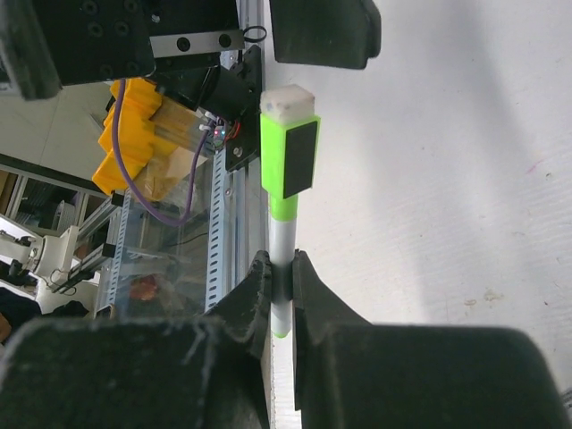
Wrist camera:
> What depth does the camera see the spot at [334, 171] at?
0.340 meters
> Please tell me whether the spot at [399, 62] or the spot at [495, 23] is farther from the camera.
the spot at [399, 62]
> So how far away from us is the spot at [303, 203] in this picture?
0.360 meters
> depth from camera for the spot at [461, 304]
0.225 meters
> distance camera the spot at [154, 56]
0.162 meters
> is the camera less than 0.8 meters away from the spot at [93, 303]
no
